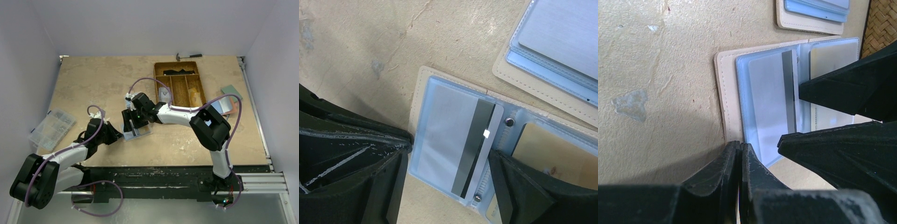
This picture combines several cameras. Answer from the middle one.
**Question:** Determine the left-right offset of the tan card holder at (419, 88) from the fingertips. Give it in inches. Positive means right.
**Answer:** -1.0

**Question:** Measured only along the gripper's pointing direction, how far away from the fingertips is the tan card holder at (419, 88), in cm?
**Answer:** 6.2

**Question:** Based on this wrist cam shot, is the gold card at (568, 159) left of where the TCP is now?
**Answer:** nope

